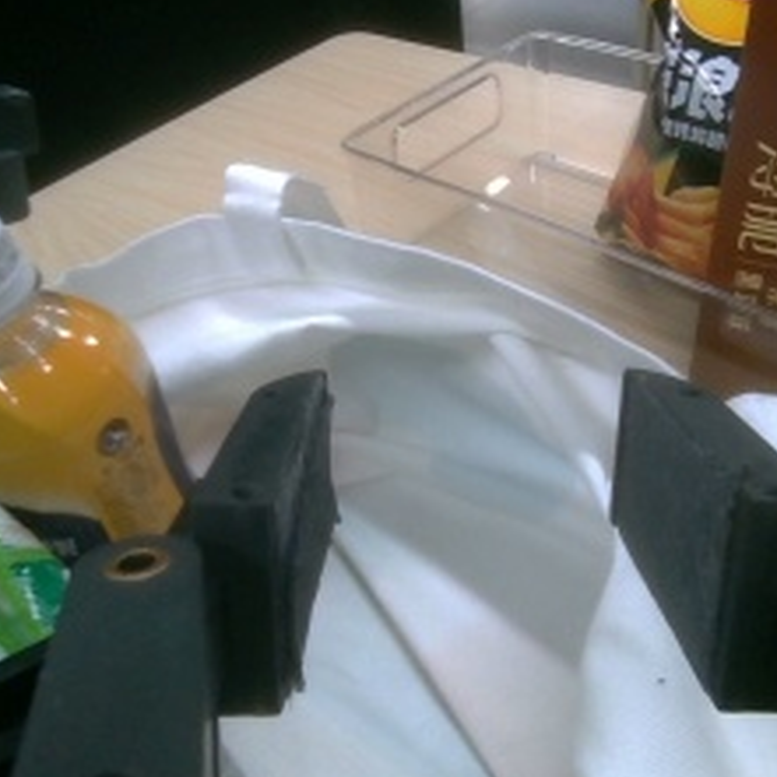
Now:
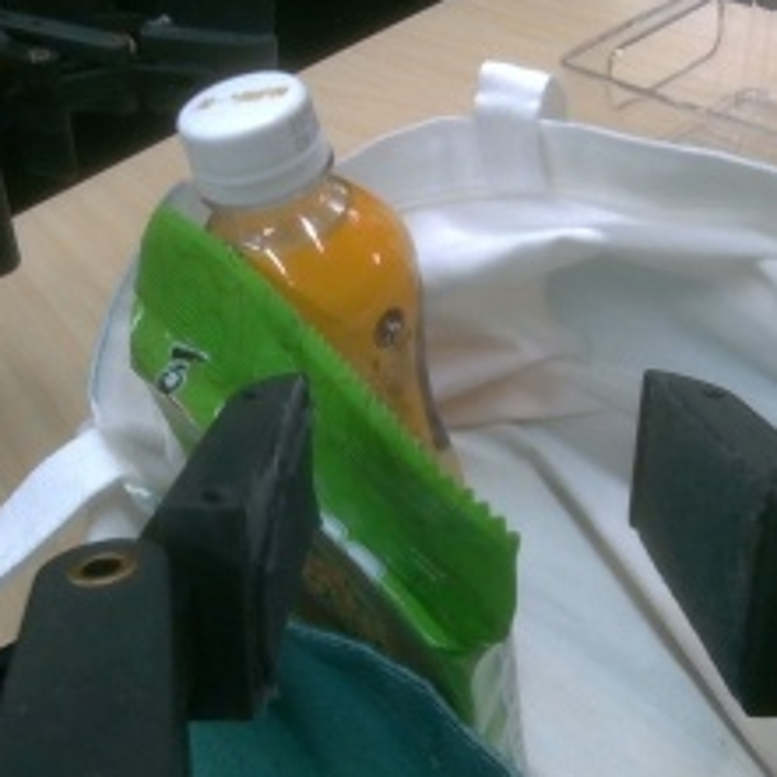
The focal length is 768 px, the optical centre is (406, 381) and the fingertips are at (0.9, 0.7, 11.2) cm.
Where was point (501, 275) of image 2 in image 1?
[264, 361]
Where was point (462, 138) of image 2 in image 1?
[220, 234]
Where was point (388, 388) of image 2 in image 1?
[112, 497]
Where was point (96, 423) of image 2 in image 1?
out of view
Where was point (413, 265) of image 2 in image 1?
[139, 374]
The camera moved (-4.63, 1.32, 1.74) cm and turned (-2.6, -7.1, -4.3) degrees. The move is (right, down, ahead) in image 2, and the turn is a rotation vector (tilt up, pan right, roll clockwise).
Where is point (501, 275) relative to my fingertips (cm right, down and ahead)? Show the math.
Same point in image 1: (264, 361)
Lens distortion: small
Corrected for the turn = (264, 361) rotated by (2.6, 7.1, 4.3) degrees = (364, 320)
Shift in x = 364 − 501 = -137 px
Pixels from centre = 364 − 406 = -42 px
Depth = (focal length × move right − pixels from centre × move ahead) ÷ shift = (768 × (-4.63) − (-42) × 1.74) ÷ (-137) = (-3555.84 − (-73.08)) ÷ (-137) = -3482.76 ÷ (-137) = 25.4 cm
Right of the camera = (x − centre x) × depth ÷ focal length = (501 − 406) × 25.4 ÷ 768 = 3.1 cm
Down from the camera = (y − centre y) × depth ÷ focal length = (275 − 381) × 25.4 ÷ 768 = -3.5 cm
Offset = (right, down, depth) − fingertips = (3.1, -3.5, 25.4) − (0.9, 0.7, 11.2) = (2.2, -4.2, 14.2) cm
Between the fingers? no
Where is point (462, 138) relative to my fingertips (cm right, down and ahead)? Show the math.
Same point in image 1: (220, 234)
Lens distortion: small
Corrected for the turn = (220, 234) rotated by (2.6, 7.1, 4.3) degrees = (329, 191)
Shift in x = 329 − 462 = -133 px
Pixels from centre = 329 − 406 = -77 px
Depth = (focal length × move right − pixels from centre × move ahead) ÷ shift = (768 × (-4.63) − (-77) × 1.74) ÷ (-133) = (-3555.84 − (-133.98)) ÷ (-133) = -3421.86 ÷ (-133) = 25.7 cm
Right of the camera = (x − centre x) × depth ÷ focal length = (462 − 406) × 25.7 ÷ 768 = 1.9 cm
Down from the camera = (y − centre y) × depth ÷ focal length = (138 − 381) × 25.7 ÷ 768 = -8.1 cm
Offset = (right, down, depth) − fingertips = (1.9, -8.1, 25.7) − (0.9, 0.7, 11.2) = (1.0, -8.8, 14.5) cm
Between the fingers? no
